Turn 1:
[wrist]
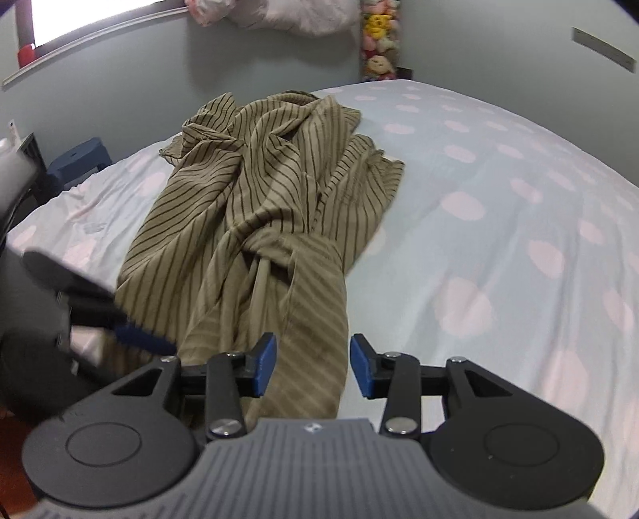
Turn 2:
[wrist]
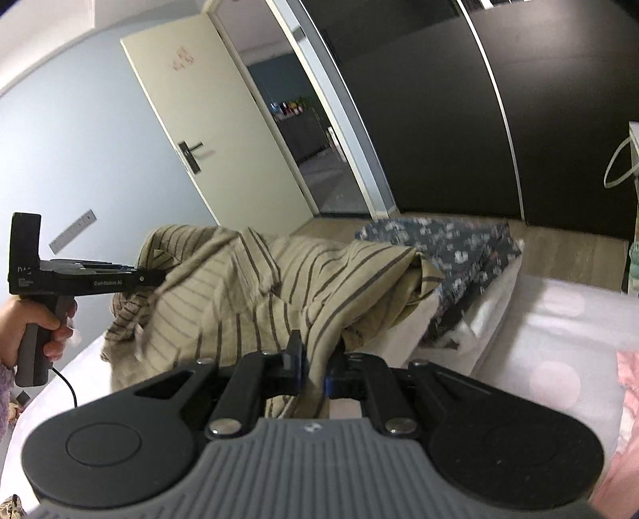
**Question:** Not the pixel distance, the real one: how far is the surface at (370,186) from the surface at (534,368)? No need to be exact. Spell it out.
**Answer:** one hundred sixty-one centimetres

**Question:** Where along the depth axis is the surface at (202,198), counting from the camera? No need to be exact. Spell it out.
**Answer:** one hundred eighty centimetres

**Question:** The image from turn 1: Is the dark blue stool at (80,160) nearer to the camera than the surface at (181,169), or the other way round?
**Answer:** the surface at (181,169)

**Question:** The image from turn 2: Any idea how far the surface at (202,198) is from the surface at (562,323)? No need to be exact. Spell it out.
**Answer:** one hundred ninety-one centimetres

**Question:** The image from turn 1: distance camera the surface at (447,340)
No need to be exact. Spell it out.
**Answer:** twenty-five centimetres

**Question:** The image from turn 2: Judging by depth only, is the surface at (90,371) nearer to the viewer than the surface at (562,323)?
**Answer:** no

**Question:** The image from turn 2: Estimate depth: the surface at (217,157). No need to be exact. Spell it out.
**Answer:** one hundred seventy-seven centimetres

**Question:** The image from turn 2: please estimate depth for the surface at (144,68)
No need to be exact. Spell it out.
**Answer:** one hundred forty-one centimetres

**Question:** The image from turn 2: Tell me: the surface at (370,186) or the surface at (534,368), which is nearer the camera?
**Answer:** the surface at (534,368)

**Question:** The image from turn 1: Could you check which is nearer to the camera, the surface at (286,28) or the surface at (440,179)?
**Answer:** the surface at (440,179)

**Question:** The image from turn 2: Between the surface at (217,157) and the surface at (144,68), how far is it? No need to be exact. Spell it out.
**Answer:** eighty-seven centimetres

